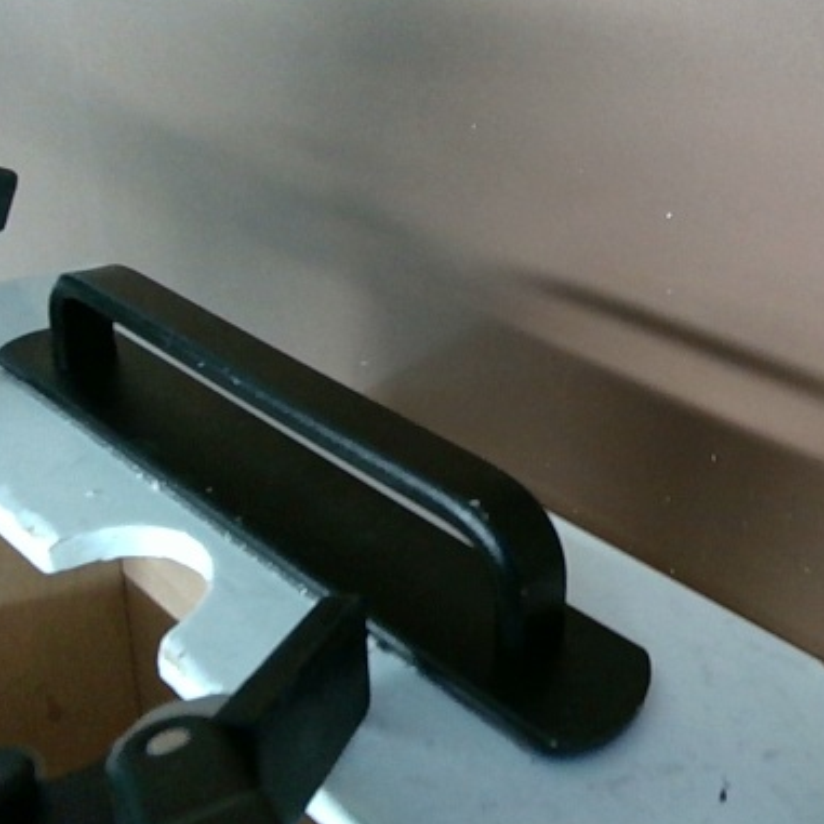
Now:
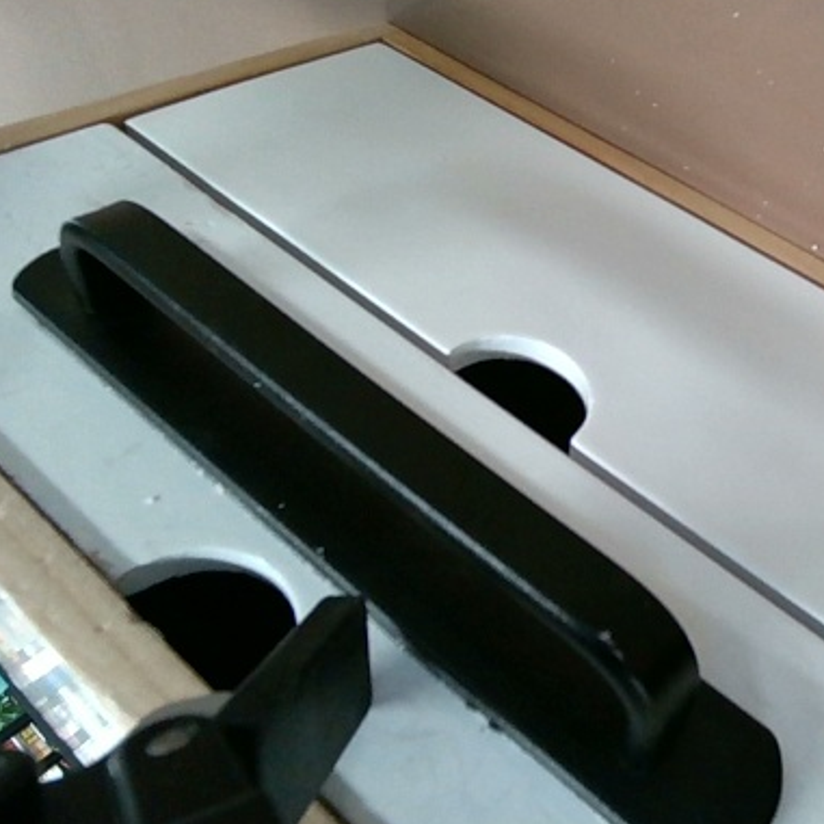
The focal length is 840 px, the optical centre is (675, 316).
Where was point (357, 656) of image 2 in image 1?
on the gripper
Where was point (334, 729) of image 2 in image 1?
on the gripper
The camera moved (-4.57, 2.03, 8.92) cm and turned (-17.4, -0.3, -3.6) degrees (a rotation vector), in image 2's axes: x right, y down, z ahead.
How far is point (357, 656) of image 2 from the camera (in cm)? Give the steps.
Match in image 1: it moves with the camera, so can't triangulate
Depth by eye: about 14.5 cm
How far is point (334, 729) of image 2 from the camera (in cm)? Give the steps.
Match in image 1: it moves with the camera, so can't triangulate
Depth by eye: about 13.5 cm
